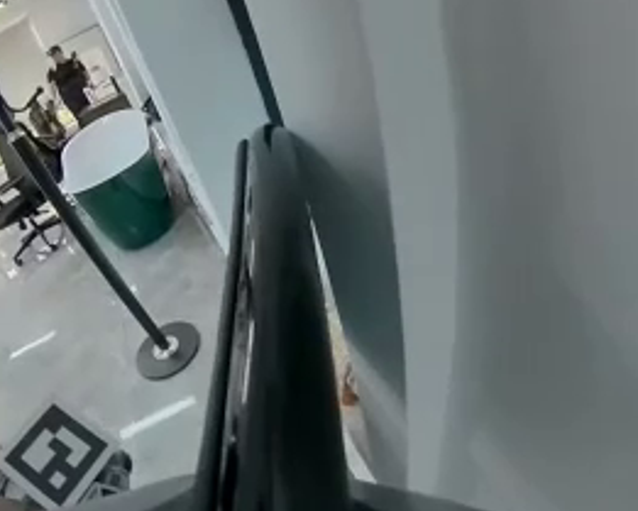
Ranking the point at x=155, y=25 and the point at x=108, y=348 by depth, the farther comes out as the point at x=108, y=348.
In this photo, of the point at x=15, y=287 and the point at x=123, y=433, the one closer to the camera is the point at x=123, y=433.
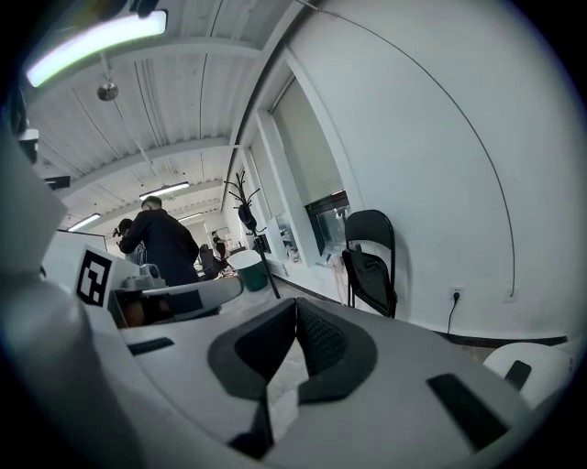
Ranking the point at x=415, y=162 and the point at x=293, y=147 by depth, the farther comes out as the point at x=293, y=147.
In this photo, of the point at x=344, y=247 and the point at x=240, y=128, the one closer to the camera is the point at x=344, y=247.
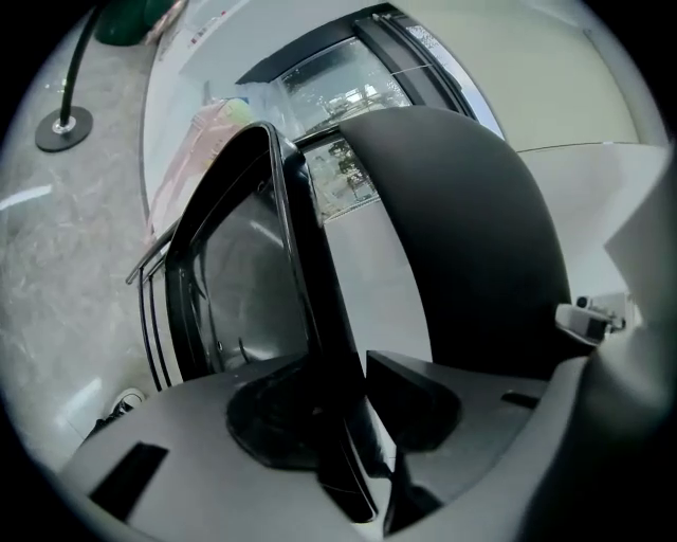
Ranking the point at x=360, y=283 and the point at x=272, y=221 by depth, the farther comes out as the point at x=360, y=283.
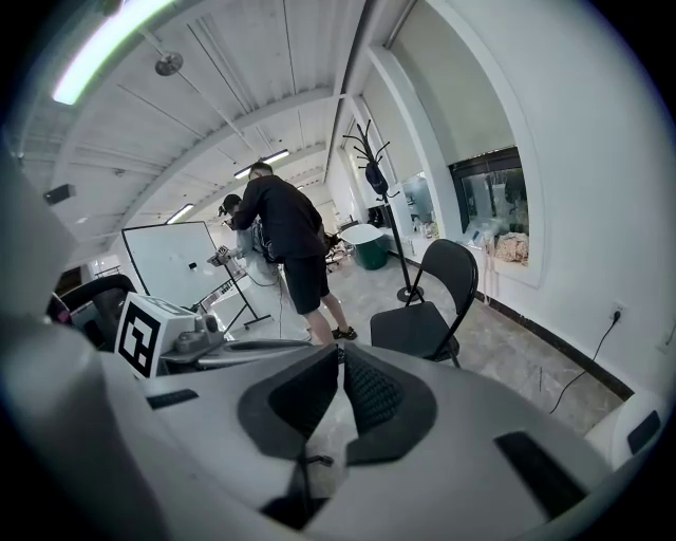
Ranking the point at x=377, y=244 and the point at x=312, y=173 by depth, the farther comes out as the point at x=312, y=173.
